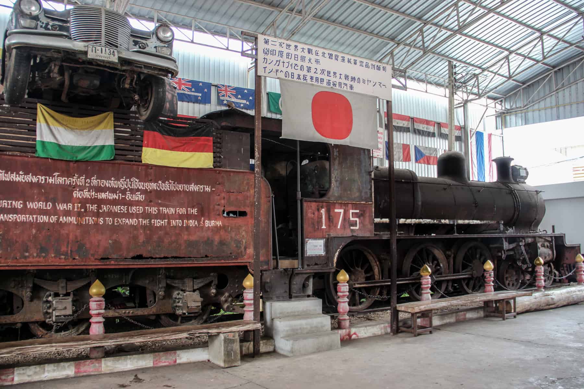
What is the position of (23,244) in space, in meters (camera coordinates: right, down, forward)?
(-3.05, 0.57, 5.23)

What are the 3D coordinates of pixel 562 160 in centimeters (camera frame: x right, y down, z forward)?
(1601, -201, 2730)

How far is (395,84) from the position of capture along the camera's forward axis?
20922 millimetres

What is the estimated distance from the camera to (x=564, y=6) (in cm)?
1958

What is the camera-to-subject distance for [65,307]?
218 inches

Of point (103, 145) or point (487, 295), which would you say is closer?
point (103, 145)

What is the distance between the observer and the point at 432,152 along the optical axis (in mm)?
22672

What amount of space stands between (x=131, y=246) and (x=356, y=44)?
14.9 metres

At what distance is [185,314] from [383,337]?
289 centimetres

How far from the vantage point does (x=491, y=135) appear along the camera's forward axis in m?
26.2

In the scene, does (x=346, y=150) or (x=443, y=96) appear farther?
(x=443, y=96)

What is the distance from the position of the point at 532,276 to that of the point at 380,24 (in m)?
10.9

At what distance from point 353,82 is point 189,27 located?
10.4m

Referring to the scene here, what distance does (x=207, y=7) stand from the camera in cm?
1513

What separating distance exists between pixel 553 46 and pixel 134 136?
22.3 metres

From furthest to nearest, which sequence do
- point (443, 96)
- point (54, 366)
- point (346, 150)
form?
point (443, 96) > point (346, 150) > point (54, 366)

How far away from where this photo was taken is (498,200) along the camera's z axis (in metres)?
11.0

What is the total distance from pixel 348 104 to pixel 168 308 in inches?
157

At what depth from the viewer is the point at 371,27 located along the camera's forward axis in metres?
17.8

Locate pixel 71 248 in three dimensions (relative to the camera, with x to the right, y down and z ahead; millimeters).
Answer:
(-2618, 638, 5477)

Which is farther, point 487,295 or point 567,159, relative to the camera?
point 567,159

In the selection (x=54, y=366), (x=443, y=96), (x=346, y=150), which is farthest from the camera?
(x=443, y=96)

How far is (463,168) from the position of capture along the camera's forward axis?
35.8 ft
